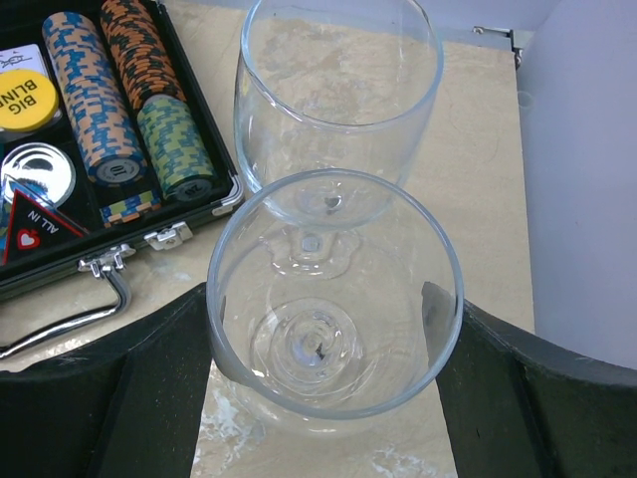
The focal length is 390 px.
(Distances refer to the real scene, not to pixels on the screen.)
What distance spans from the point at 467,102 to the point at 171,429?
0.360 m

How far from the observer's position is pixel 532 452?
0.070 metres

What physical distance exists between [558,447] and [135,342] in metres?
0.086

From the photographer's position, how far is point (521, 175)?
34.0cm

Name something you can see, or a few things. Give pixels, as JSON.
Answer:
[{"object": "upright wine glass", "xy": [300, 349]}]

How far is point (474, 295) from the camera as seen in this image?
302 mm

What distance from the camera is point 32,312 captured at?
0.266 m

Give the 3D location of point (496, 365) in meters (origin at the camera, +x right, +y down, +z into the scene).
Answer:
(0.037, 0.026, 0.084)

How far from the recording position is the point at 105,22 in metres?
0.302

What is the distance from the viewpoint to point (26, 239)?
0.266 m

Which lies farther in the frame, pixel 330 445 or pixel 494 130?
pixel 494 130

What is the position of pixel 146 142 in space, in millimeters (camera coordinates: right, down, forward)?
(-127, -72, 276)

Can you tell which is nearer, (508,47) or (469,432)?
(469,432)

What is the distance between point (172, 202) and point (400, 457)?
234mm

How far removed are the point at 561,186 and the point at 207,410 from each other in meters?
0.320

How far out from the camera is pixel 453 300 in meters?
0.119

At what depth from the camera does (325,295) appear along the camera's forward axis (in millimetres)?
167

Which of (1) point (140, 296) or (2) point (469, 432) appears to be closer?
(2) point (469, 432)
